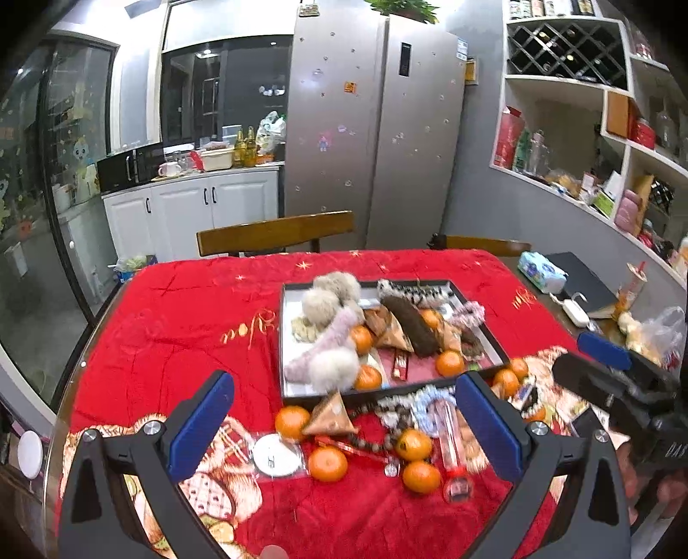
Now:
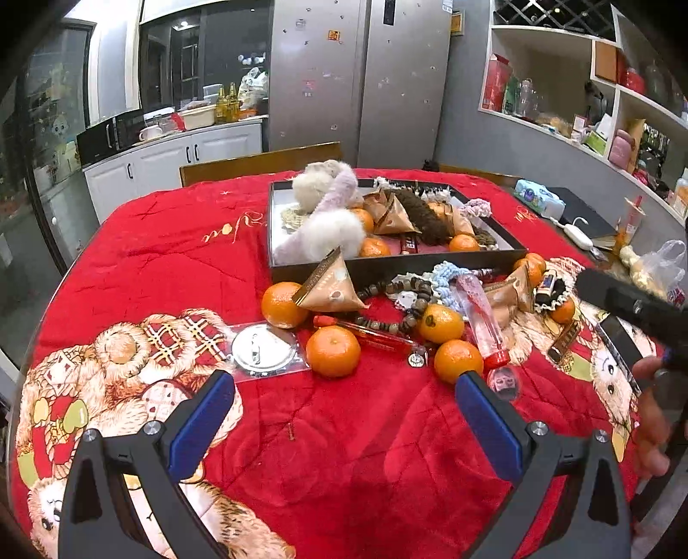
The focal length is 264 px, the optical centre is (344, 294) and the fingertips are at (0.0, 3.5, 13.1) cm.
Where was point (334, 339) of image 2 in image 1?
[328, 461]
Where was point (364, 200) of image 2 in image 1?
[365, 315]
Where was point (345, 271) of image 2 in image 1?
[341, 404]
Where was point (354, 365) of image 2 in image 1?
[342, 476]
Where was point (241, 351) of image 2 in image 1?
[259, 457]
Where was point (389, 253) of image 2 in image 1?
[380, 382]
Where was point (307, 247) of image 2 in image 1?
[311, 380]
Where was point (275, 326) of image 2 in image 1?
[286, 440]
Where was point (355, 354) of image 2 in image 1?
[344, 469]
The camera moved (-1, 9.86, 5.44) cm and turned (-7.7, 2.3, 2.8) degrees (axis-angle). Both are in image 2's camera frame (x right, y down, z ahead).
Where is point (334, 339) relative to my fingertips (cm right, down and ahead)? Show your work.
Match in image 1: (328, 461)
Lens distortion: too large to triangulate
Estimated depth: about 18.2 cm
Right of the camera = (x - centre x) * depth / focal length = (334 - 344) * 18.2 / 264 = -0.7 cm
Down from the camera = (y - centre y) * depth / focal length = (339 - 294) * 18.2 / 264 = 3.1 cm
Offset = (right, down, depth) - fingertips = (-0.7, 3.1, 18.2) - (0.0, 3.5, 13.1) = (-0.7, -0.4, 5.1) cm
Between the fingers? no
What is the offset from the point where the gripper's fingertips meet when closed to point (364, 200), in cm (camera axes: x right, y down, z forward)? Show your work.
Match in image 1: (365, 315)
Lens distortion: small
Without the rotation = (365, 315) rotated by (7.7, -2.3, -2.8) degrees = (354, 279)
Shift in y = 279 - 200 = 79 px
Pixels from centre = 279 - 294 = -15 px
Depth = (focal length * move down - pixels from centre * move ahead) / shift = (264 * 9.86 - (-15) * 5.44) / 79 = (2603.04 - (-81.6)) / 79 = 2684.64 / 79 = 34.0 cm
Right of the camera: about 2.6 cm
Down from the camera: about -12.7 cm
Offset = (right, down, depth) - fingertips = (2.6, -12.7, 34.0) - (0.0, 3.5, 13.1) = (2.6, -16.2, 20.9) cm
Between the fingers? no
